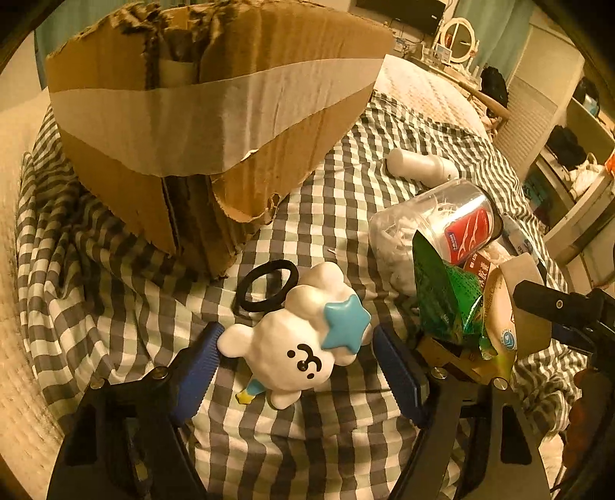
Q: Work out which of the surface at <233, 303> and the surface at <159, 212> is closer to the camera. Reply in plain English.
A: The nearer one is the surface at <159, 212>.
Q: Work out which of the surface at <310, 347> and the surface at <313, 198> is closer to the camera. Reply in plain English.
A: The nearer one is the surface at <310, 347>.
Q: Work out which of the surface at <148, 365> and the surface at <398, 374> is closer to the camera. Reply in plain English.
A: The nearer one is the surface at <398, 374>.
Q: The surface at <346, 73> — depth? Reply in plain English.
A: Depth: 9.8 cm.
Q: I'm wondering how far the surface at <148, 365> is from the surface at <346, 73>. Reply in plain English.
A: I get 19.5 cm.
